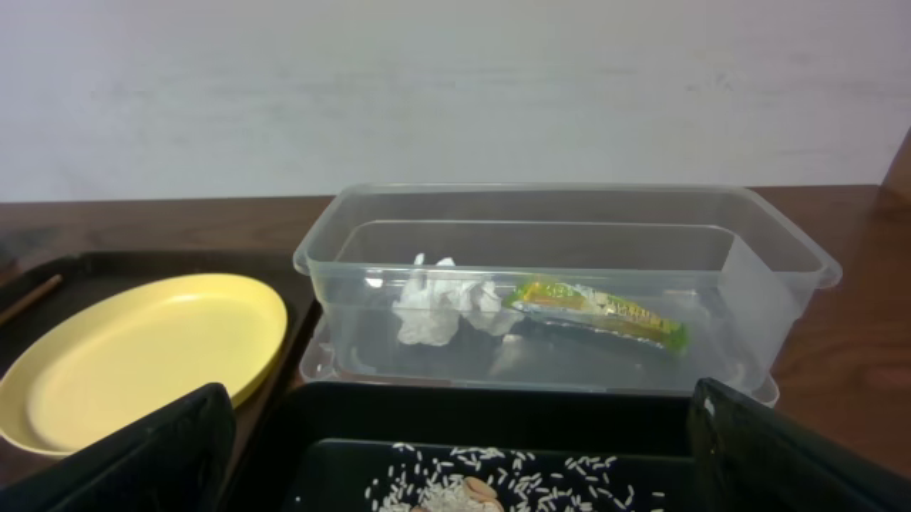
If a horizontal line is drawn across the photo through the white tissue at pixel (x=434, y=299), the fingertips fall below it.
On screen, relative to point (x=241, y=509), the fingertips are higher.
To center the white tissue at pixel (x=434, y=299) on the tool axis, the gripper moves 1.1 centimeters left and 7.3 centimeters down.
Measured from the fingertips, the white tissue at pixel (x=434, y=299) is 19.1 centimeters away.
